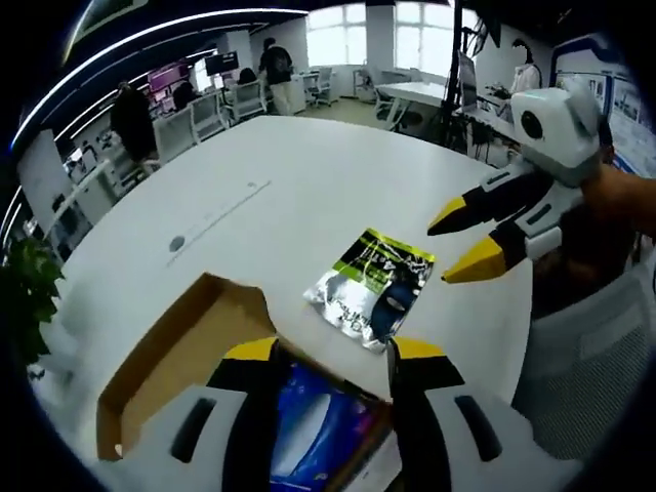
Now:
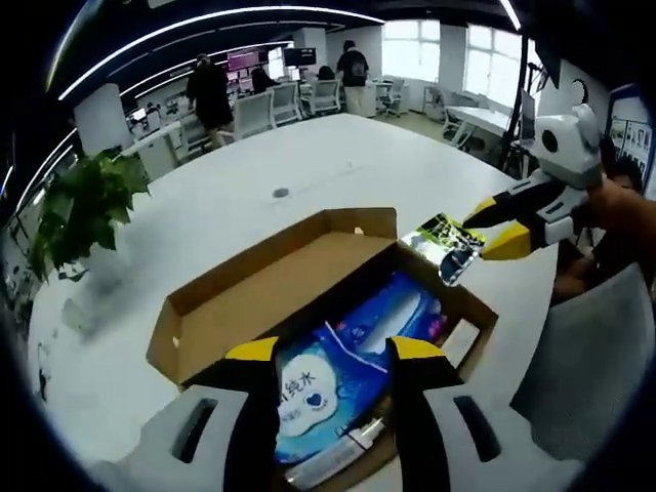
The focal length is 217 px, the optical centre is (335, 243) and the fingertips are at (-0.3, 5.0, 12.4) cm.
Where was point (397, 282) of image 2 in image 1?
[299, 379]
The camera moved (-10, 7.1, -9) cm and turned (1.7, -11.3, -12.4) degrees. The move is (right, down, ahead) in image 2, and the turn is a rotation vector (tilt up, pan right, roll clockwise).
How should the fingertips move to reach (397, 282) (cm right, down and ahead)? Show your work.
Match in image 1: (299, 379)
Lens distortion: too large to triangulate
Depth ≈ 25.4 cm
Right of the camera ≈ 7.5 cm
Down from the camera ≈ 4.7 cm
Offset = (right, down, depth) - fingertips = (7.5, 4.7, 25.4) - (-0.3, 5.0, 12.4) = (7.8, -0.3, 13.0) cm
Between the fingers? no
